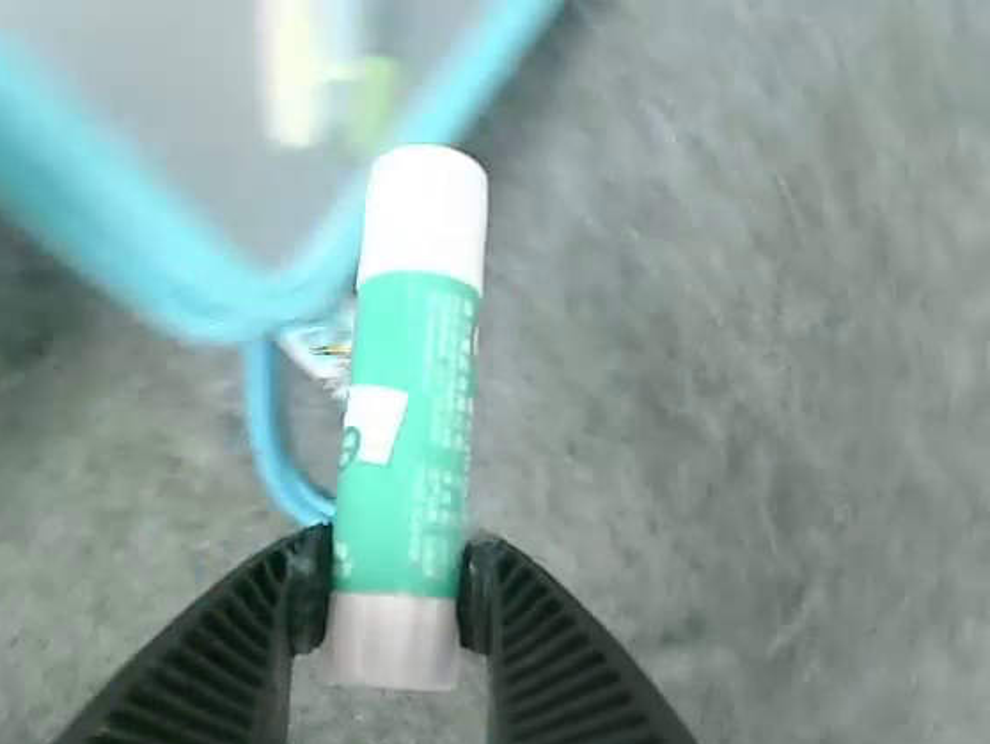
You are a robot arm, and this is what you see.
Prompt: Depth of the green glue stick from the viewer?
Response: 0.120 meters

Prompt: Work out how long the green glue stick is.
Response: 0.085 meters

Prompt: I'd like to know the width of the green glue stick.
Response: 0.020 meters

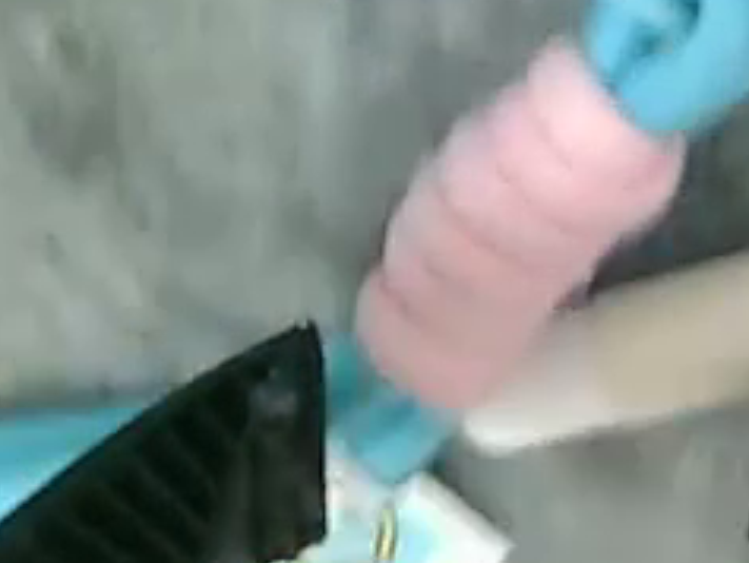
Prompt: Depth of the pink bead at (x=535, y=188) from the viewer?
Response: 0.116 meters

Prompt: I'd like to know the width of the pink bead at (x=535, y=188).
Response: 0.016 meters

